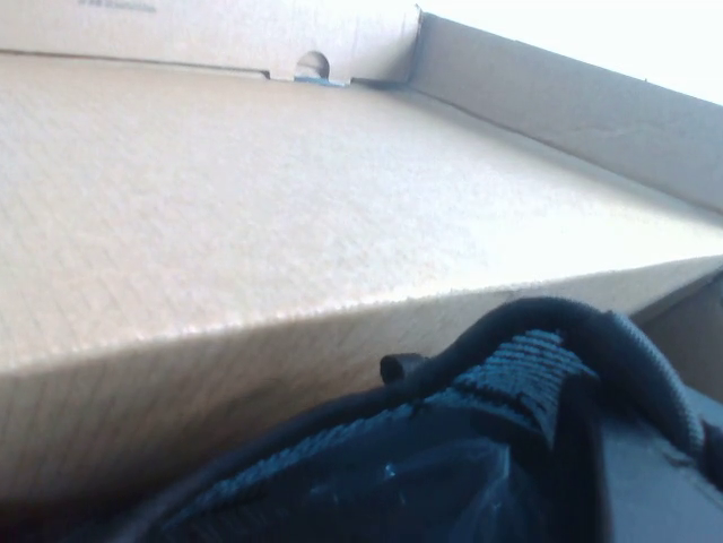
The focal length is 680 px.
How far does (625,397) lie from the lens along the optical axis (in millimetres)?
92

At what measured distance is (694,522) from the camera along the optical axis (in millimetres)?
68

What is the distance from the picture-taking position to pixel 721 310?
23.6 cm

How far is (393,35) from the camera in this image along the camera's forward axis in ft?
1.124

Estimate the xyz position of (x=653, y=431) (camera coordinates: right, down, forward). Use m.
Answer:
(0.038, 0.019, 0.089)

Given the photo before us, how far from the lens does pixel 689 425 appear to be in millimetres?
84

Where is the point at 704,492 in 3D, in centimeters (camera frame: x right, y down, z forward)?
(3.7, 2.2, 7.4)

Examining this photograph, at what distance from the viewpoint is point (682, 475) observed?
0.077 m

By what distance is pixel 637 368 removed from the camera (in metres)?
0.090

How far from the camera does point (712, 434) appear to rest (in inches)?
3.40

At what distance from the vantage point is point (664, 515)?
0.069 meters

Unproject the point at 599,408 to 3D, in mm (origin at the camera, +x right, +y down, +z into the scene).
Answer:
(33, 17, 94)
